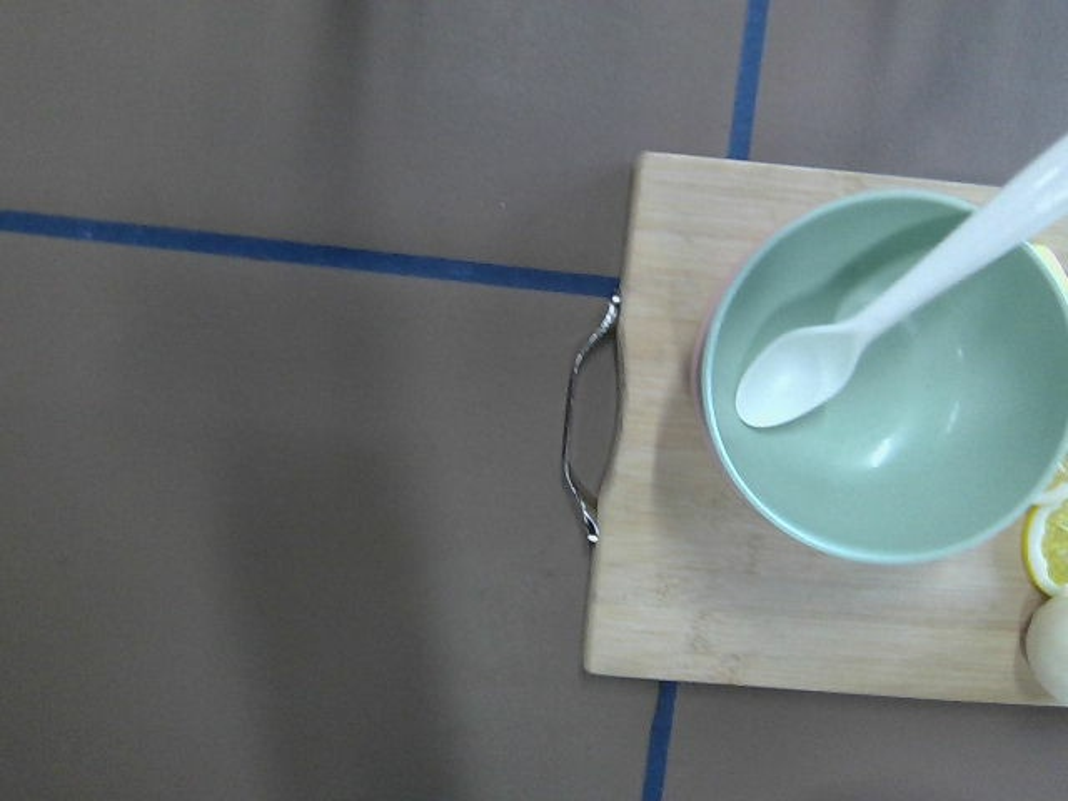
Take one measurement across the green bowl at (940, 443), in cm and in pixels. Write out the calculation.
True span ~ 13.4 cm
Edge pixels: (881, 192), (881, 563)
Span in the image = 563 - 192 = 371 px
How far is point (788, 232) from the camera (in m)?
0.275
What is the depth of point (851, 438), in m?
0.329
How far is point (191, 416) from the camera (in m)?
0.352
